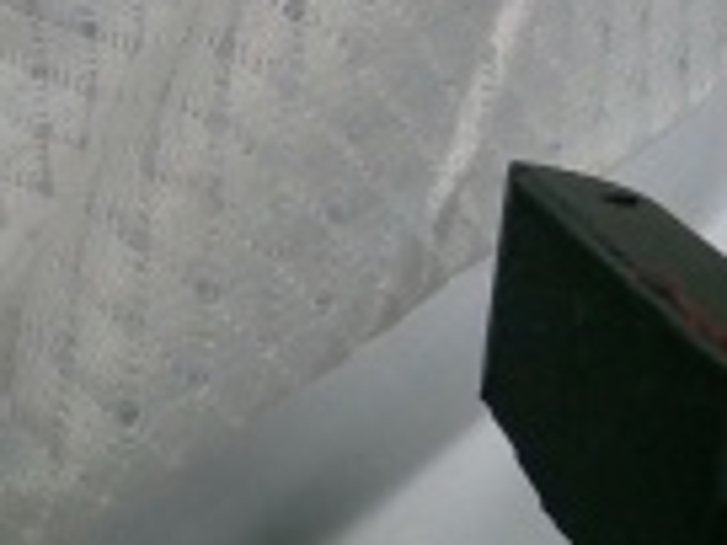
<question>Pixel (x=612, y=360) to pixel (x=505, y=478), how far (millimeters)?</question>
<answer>52 millimeters.</answer>
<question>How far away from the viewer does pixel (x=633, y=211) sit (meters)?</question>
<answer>0.095 meters.</answer>
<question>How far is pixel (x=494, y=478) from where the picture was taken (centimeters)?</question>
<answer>13.7 centimeters.</answer>
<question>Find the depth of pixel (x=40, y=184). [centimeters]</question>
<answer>12.8 centimeters.</answer>
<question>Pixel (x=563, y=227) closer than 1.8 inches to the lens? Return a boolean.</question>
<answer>False</answer>
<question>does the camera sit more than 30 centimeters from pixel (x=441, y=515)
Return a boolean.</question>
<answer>False</answer>
